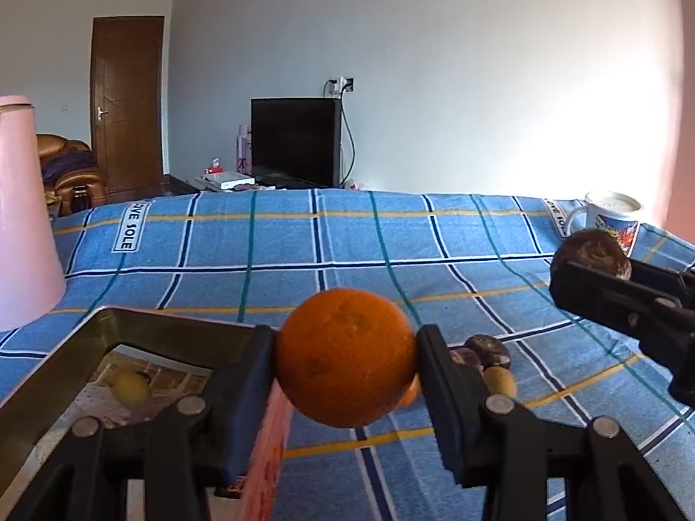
Which way would a fan aimed from the smaller orange @ (347, 344) at the white printed ceramic mug push the air, right or left as seen by the camera?
Answer: right
Dragging the white printed ceramic mug to the left in the image: away from the centre or toward the centre?
Answer: toward the centre
Compared with the smaller orange @ (347, 344), does the white printed ceramic mug need the focus ring turned more toward minimum focus?
Answer: no
